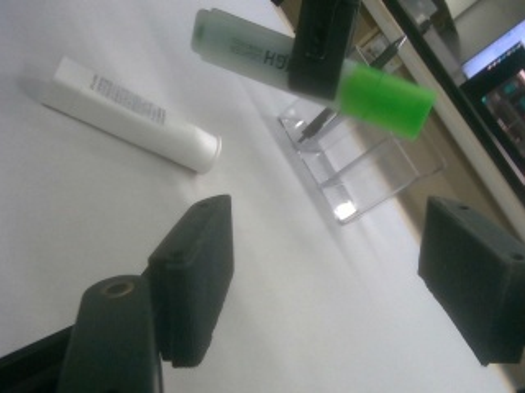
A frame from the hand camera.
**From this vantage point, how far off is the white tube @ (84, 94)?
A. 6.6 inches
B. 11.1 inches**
A

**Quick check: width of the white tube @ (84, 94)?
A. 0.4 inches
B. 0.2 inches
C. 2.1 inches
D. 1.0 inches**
D

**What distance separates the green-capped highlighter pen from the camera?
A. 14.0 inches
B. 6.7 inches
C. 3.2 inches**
B

